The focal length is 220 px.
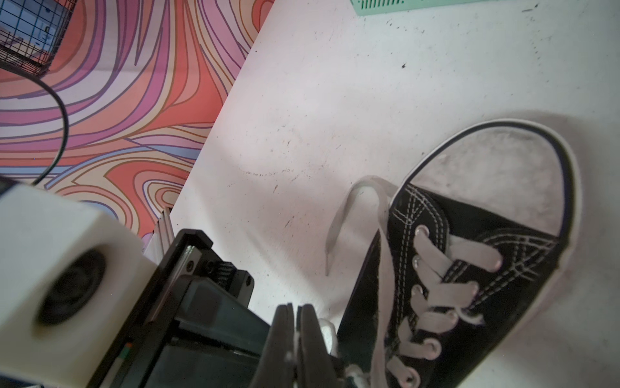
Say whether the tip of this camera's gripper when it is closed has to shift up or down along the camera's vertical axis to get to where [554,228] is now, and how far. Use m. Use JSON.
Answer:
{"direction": "up", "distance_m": 0.036}

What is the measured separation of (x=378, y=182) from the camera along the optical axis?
197 millimetres

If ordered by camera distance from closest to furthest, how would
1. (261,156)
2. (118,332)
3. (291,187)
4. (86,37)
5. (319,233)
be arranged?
(118,332) < (319,233) < (291,187) < (261,156) < (86,37)

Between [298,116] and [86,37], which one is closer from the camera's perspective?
[298,116]

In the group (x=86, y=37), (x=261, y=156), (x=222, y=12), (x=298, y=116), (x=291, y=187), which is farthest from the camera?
(x=222, y=12)

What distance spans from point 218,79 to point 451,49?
516 millimetres

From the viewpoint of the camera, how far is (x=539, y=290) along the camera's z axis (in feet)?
0.33

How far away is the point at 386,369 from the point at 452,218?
0.271ft

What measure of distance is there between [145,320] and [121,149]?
0.53 metres

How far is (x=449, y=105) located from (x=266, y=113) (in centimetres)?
27.3

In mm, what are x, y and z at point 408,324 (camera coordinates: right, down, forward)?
(58, 65, 115)

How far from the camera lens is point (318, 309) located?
202mm

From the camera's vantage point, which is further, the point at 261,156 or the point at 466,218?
the point at 261,156

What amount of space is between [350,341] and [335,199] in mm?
117

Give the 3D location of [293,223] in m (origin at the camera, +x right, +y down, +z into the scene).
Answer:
(-0.008, 0.033, 0.255)

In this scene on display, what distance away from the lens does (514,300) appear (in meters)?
0.10

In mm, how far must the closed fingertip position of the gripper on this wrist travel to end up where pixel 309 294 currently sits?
126

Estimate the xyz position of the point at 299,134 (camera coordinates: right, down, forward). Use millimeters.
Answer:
(0, -75, 295)

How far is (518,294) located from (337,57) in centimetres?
28.9

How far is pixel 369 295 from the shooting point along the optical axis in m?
0.15

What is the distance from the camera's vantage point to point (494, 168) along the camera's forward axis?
114 mm

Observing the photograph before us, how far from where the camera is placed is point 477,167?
0.393 ft

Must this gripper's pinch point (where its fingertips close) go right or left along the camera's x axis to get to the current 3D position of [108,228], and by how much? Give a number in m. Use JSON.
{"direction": "left", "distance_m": 0.062}

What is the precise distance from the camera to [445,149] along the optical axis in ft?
0.45

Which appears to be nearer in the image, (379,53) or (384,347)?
(384,347)

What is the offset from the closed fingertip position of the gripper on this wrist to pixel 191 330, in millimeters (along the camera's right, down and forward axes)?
(-51, 9, 6)

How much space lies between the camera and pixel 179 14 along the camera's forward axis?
1.520 feet
